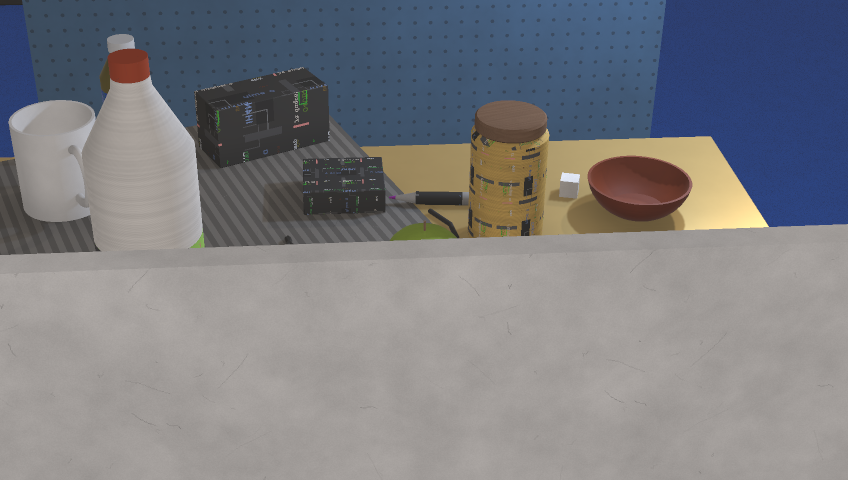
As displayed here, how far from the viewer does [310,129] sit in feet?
4.90

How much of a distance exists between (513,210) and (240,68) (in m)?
0.63

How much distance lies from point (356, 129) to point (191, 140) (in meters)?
0.83

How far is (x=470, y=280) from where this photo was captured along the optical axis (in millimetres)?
717

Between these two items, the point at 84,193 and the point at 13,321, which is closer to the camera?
the point at 13,321

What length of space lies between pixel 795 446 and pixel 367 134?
3.612ft

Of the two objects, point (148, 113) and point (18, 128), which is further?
point (18, 128)

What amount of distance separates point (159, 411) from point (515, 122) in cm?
59.4

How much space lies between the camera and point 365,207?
136.3 centimetres

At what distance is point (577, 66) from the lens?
1793 mm

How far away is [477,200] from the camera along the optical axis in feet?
4.19

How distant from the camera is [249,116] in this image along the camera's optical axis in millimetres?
1440

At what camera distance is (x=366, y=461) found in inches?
30.72

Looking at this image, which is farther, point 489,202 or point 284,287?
point 489,202

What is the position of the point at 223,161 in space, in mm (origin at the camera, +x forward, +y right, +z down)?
(1449, -233, -91)

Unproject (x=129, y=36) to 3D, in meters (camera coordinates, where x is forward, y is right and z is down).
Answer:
(1.419, -0.336, -0.232)

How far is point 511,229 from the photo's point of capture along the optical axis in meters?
1.28
